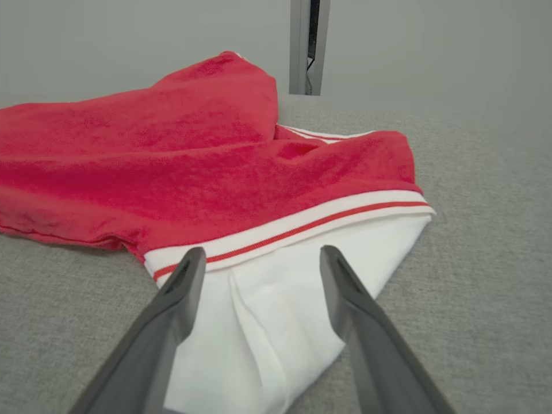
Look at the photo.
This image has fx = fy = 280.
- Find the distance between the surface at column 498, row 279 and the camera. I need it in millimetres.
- It's roughly 139 mm from the lens.
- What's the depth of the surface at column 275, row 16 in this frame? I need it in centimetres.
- Around 54.0 cm.
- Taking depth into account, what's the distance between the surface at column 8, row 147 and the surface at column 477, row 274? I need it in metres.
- Around 0.314 m.
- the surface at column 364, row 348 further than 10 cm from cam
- No.
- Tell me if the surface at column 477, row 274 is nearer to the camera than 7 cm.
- No.
